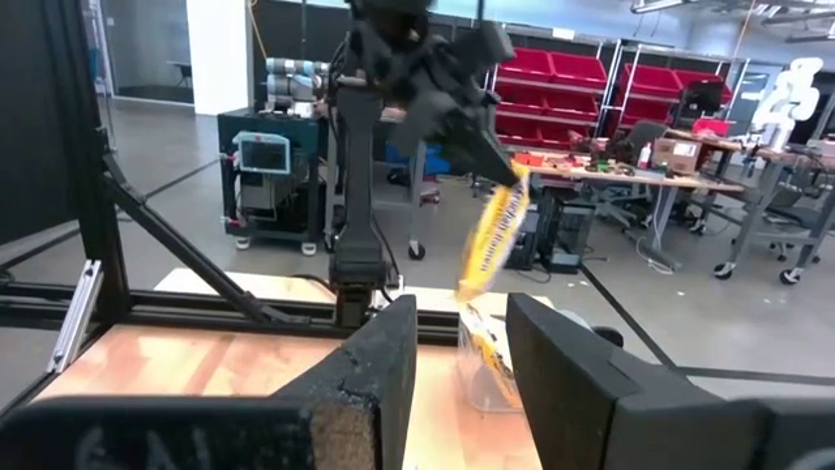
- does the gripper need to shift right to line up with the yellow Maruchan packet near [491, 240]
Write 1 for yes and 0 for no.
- 1
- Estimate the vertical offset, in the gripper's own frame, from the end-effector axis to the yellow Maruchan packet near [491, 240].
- Down by 3.1 in.
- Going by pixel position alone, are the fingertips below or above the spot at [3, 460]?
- Above.
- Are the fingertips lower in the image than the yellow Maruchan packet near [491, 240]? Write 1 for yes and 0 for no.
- 1.
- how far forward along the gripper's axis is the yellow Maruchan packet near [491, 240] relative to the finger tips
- Roughly 9.9 in.
